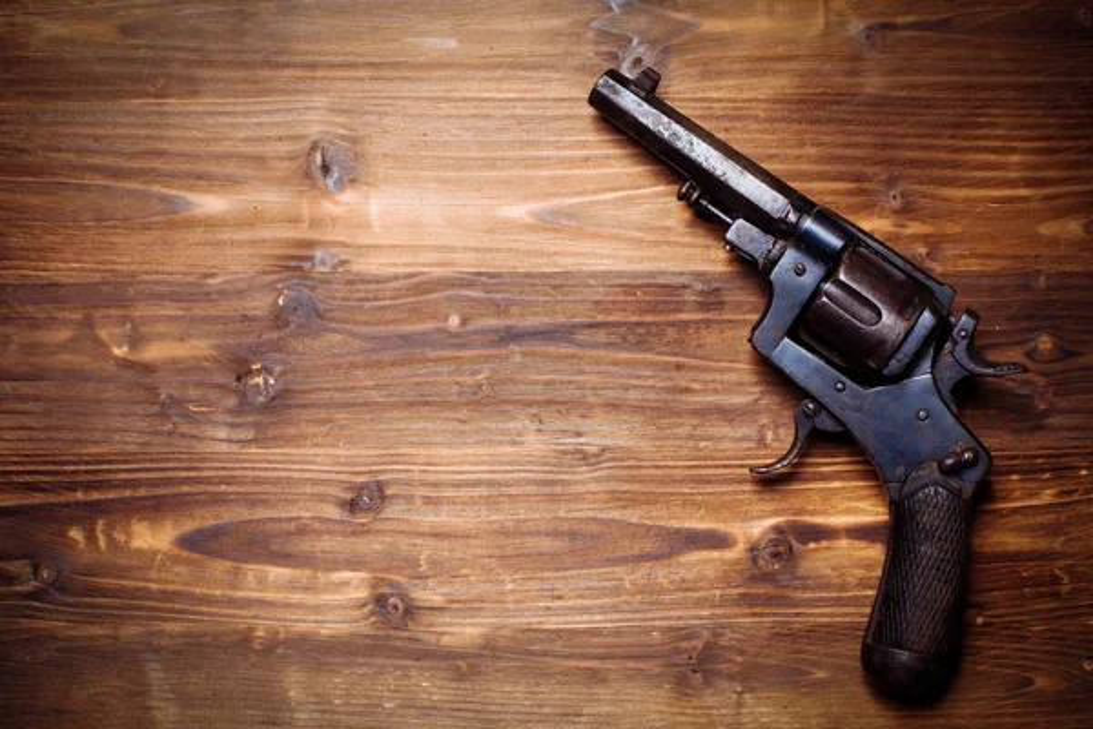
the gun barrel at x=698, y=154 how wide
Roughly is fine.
2 cm

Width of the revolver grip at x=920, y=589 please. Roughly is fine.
3 cm

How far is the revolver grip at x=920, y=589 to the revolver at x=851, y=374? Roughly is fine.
9 cm

